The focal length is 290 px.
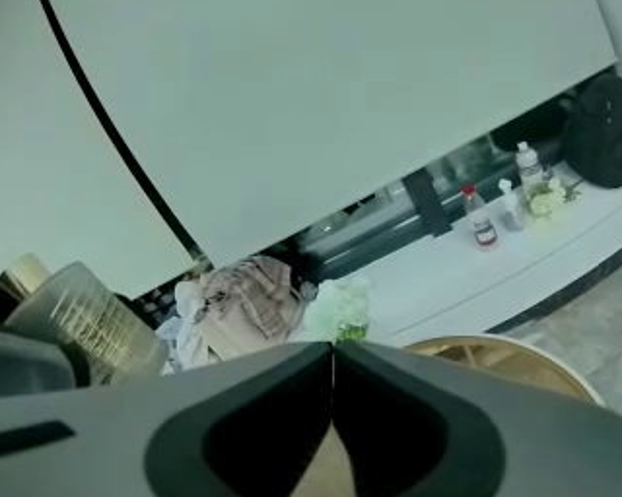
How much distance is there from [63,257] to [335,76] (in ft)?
4.73

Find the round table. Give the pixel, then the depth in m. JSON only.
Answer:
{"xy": [539, 367], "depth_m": 0.450}

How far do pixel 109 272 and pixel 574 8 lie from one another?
6.729ft

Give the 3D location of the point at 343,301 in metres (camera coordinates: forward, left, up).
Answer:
(0.465, -0.050, -0.085)

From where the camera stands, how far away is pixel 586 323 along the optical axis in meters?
0.76

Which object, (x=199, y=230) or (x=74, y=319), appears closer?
(x=74, y=319)

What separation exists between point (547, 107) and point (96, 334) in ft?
5.08

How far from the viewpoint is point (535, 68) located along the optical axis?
65.5cm

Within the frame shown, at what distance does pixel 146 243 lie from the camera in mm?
1091

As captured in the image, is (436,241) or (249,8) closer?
(249,8)

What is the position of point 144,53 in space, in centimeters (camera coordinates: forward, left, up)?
(75.8, 55.6, 61.0)

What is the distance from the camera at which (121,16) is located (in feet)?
2.29

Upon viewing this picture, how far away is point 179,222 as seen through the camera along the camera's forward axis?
3.448ft

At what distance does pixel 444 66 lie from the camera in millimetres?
700

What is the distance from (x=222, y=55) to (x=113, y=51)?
41.4 centimetres

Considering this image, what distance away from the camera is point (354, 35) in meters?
0.69

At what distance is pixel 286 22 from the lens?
68.7 centimetres

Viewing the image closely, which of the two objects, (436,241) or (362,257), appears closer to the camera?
(436,241)

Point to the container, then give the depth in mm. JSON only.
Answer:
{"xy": [82, 315], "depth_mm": 123}
